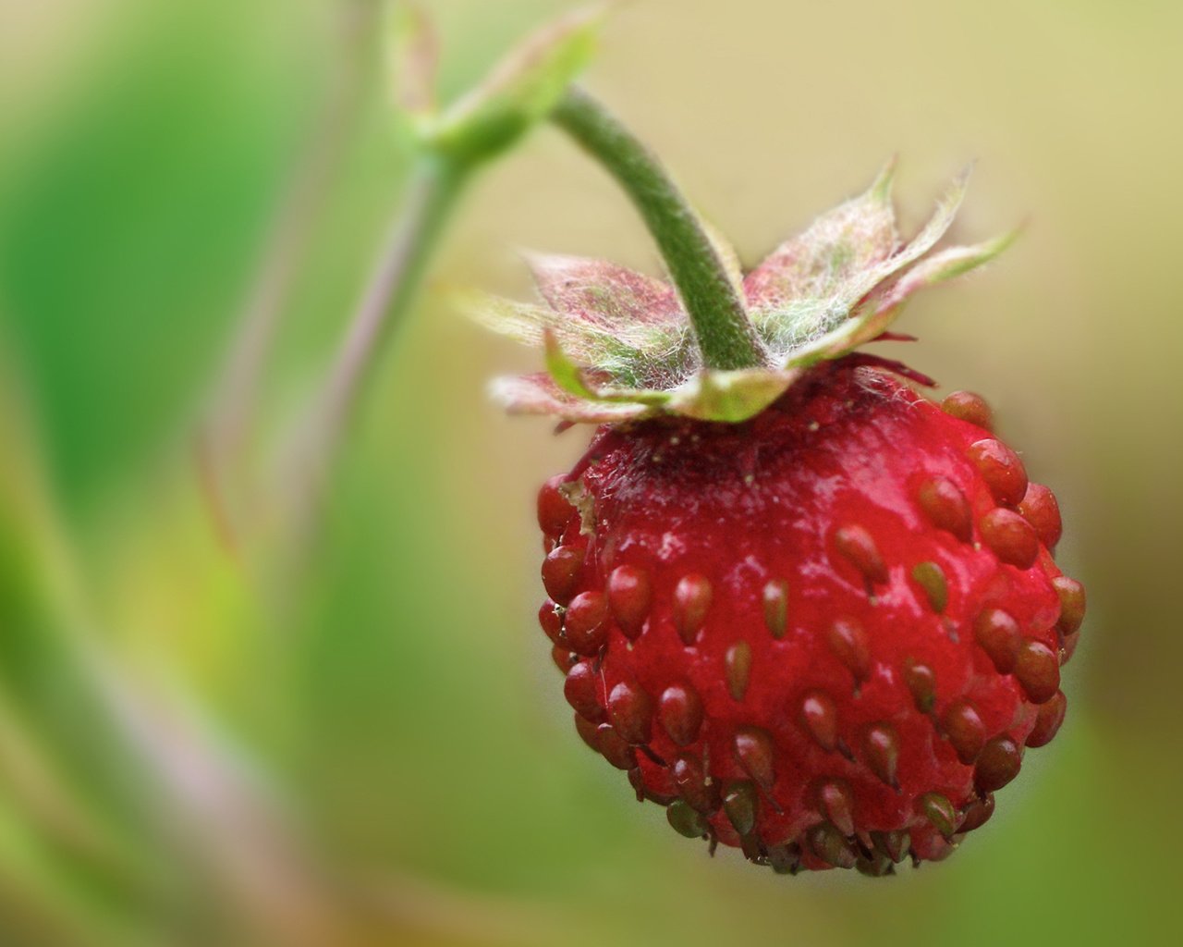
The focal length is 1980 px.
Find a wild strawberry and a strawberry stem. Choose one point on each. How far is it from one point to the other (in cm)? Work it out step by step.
Wild strawberry: at (794, 557), depth ≈ 4.3 cm
Strawberry stem: at (670, 233), depth ≈ 4.3 cm
Offset across the image ≈ 0.8 cm
Depth offset = 4.3 - 4.3 = 0.0 cm
Distance = sqrt(offset across the image^2 + depth offset^2) = sqrt(0.8^2 + 0.0^2) = 0.8 cm
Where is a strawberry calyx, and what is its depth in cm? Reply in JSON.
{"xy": [780, 304], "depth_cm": 4.6}
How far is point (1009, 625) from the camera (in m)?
0.043
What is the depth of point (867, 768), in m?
0.044
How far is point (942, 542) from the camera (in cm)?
4.3
